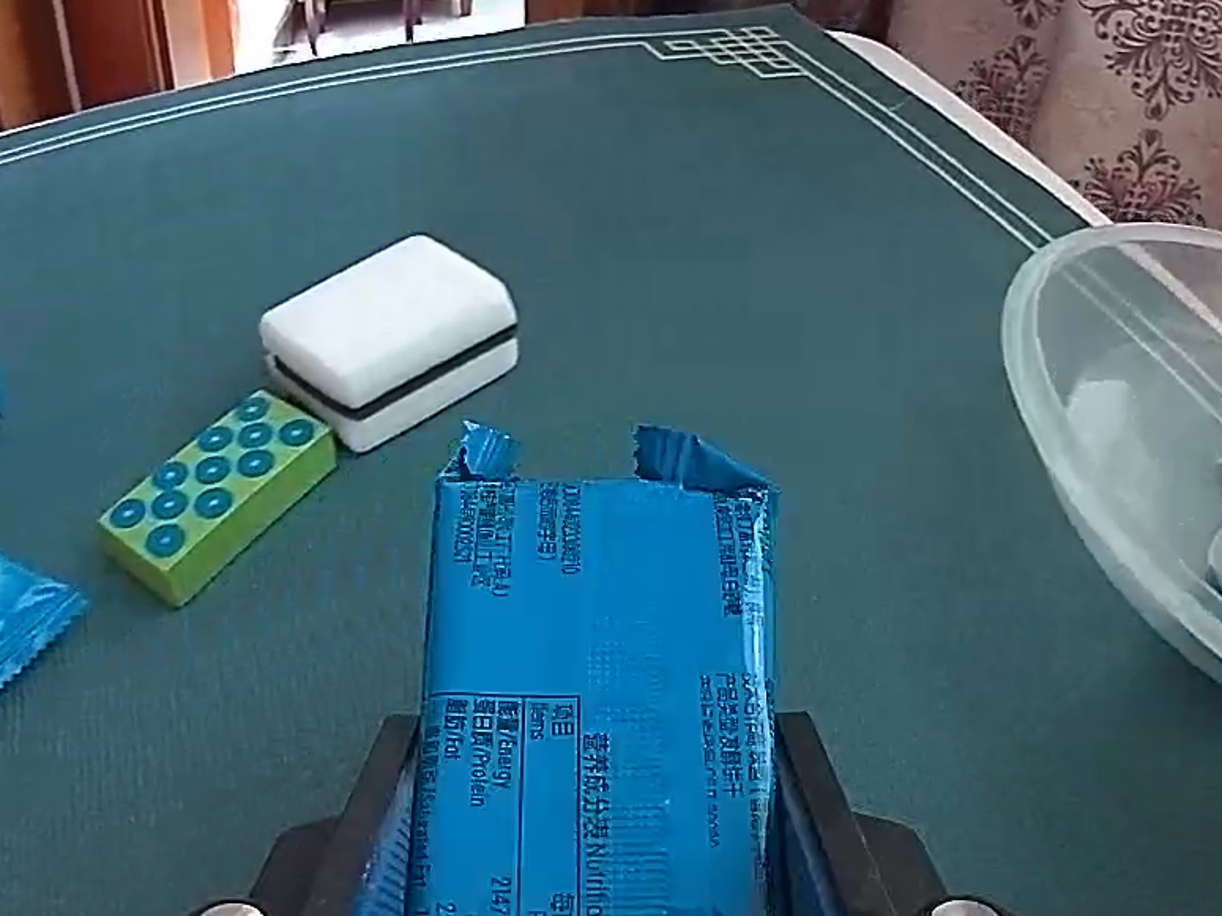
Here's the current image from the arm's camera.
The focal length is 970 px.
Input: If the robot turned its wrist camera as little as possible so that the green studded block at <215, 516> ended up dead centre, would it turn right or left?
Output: left
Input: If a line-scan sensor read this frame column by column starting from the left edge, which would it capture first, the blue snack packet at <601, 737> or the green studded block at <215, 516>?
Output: the green studded block
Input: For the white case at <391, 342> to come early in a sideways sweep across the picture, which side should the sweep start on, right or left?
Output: left
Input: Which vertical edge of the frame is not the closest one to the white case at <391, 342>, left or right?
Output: right
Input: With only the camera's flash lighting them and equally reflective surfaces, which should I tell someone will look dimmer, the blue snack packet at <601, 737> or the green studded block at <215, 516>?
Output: the green studded block
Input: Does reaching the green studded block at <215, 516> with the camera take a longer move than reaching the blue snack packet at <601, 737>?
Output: yes
